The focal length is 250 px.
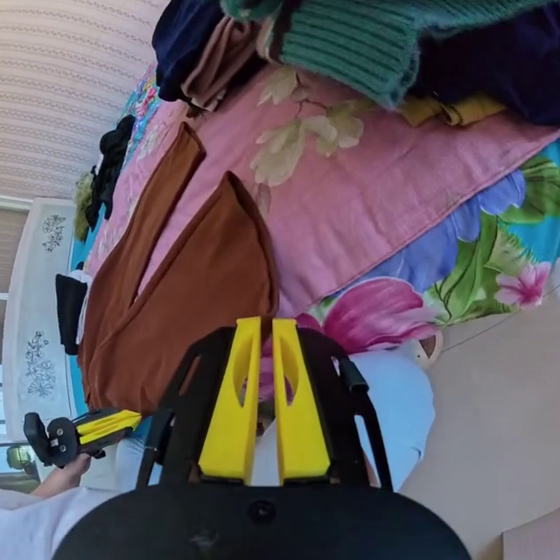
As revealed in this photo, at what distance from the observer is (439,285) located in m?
0.15

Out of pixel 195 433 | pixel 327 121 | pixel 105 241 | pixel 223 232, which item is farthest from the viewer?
pixel 105 241

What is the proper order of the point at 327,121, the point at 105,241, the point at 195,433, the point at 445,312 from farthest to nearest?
the point at 105,241 > the point at 327,121 > the point at 445,312 > the point at 195,433

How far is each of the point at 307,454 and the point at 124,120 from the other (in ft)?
3.90

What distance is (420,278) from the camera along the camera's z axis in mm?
152

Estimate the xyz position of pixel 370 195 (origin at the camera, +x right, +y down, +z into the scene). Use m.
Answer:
(0.062, -0.059, 0.160)

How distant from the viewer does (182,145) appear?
0.37m

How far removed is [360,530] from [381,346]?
183 mm

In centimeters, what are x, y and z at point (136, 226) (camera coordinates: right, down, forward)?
(-28.8, -11.9, 44.8)

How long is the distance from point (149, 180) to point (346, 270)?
0.46 m

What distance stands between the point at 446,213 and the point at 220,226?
0.20m

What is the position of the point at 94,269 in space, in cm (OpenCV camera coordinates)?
(-64.5, -6.2, 71.5)

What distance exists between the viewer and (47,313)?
99.9 cm

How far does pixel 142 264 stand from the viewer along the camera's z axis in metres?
0.38

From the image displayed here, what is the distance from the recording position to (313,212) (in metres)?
0.19

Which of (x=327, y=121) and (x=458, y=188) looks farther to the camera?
(x=327, y=121)

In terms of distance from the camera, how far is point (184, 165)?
335mm

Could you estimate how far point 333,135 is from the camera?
18.4 centimetres

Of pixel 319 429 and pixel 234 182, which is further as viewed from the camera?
pixel 234 182

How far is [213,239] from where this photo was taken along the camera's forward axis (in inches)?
10.07

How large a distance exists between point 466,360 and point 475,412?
0.14m

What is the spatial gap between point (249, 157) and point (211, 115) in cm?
17.1

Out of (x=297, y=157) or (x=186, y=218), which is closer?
(x=297, y=157)
